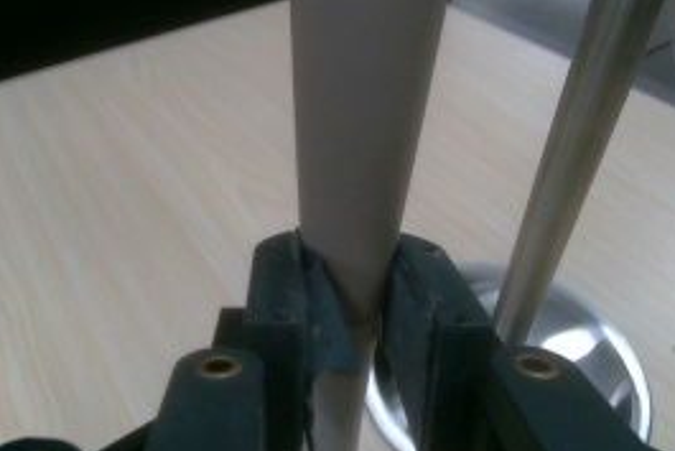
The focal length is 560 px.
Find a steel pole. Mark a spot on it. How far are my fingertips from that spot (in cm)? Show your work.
Where the fingertips would meet: pixel (335, 271), depth ≈ 11.2 cm
Steel pole: pixel (589, 126), depth ≈ 17.7 cm
Forward = object depth - fingertip depth = 17.7 - 11.2 = 6.5 cm
Right of the fingertips ≈ 8.7 cm
Down from the fingertips ≈ -4.3 cm
Distance = √(forward² + right² + down²) = √(6.5² + 8.7² + (-4.3)²) = 11.7 cm
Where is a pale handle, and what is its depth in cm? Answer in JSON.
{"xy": [365, 126], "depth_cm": 7.4}
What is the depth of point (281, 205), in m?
0.387
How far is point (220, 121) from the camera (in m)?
0.460
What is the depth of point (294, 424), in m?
0.077
